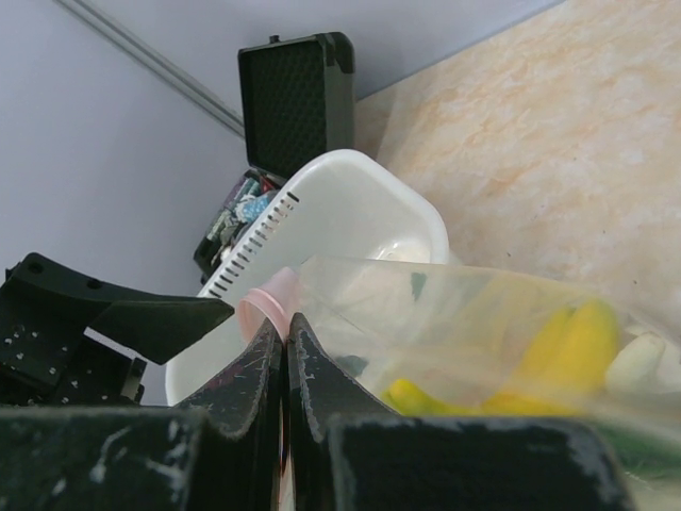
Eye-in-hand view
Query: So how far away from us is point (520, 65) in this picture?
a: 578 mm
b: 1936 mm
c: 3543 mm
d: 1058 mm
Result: a
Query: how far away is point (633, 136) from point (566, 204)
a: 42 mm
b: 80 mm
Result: b
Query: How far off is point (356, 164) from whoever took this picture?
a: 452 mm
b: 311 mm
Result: a
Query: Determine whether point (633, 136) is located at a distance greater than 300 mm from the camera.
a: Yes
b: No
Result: a
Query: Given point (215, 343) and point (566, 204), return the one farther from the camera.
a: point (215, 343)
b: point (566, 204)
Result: a
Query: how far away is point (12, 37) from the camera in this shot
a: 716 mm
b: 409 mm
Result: a
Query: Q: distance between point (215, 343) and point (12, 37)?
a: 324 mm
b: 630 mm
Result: b
